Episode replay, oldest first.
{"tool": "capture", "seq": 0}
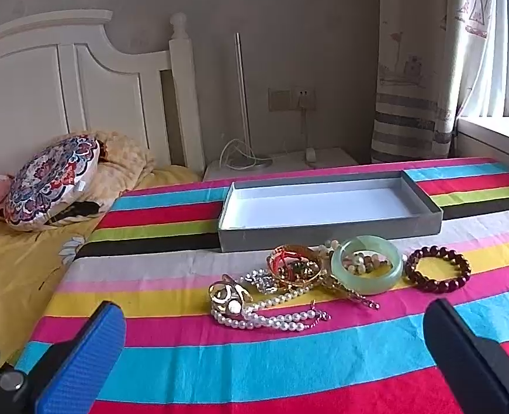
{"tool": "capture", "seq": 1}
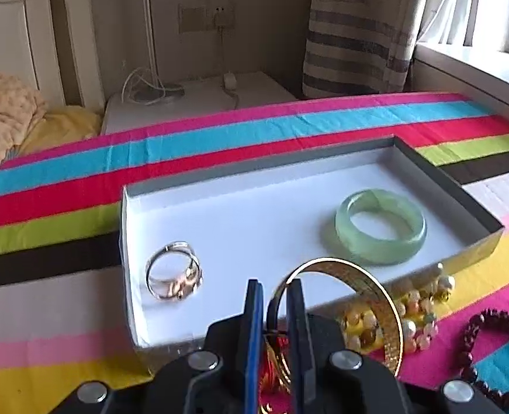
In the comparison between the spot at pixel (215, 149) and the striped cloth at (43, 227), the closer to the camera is the striped cloth at (43, 227).
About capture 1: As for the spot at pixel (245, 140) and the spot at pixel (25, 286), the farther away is the spot at pixel (245, 140).
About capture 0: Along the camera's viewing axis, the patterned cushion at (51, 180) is 909 millimeters out.
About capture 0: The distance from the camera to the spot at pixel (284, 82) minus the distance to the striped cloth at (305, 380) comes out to 1002 millimeters.
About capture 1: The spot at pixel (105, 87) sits 1021 millimeters from the camera.
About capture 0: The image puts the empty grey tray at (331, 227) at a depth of 434 millimeters.
